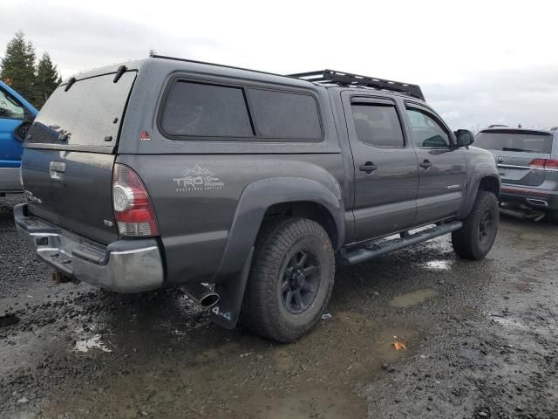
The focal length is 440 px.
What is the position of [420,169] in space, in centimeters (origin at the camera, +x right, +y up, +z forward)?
(140, 39, 430)

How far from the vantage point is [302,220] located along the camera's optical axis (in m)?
3.18

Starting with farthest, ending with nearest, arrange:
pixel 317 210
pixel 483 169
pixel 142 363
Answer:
pixel 483 169 → pixel 317 210 → pixel 142 363

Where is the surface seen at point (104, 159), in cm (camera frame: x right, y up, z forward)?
(-97, 28, 242)

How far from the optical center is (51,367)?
108 inches

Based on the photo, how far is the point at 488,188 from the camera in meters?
5.63

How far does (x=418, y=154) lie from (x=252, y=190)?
2.21 m

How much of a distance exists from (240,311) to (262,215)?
705mm

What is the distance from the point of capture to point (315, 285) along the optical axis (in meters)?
3.34

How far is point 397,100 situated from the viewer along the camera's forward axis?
168 inches

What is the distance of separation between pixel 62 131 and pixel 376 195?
2.51 metres

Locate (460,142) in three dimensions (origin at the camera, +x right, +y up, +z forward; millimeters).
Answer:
(2020, 741, 4848)

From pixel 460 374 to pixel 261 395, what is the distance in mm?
1342

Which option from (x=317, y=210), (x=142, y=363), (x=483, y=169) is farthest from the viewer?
(x=483, y=169)

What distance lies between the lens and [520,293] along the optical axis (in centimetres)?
452

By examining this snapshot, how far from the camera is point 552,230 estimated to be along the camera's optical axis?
301 inches

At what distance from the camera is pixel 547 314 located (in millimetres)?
3977

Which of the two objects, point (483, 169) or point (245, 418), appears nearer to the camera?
point (245, 418)

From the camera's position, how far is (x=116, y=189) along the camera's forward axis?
7.72 ft

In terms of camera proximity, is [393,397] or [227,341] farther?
[227,341]

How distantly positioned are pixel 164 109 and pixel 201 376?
1.65 metres

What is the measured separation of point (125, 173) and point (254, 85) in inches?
45.2

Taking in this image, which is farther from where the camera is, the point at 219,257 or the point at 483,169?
the point at 483,169
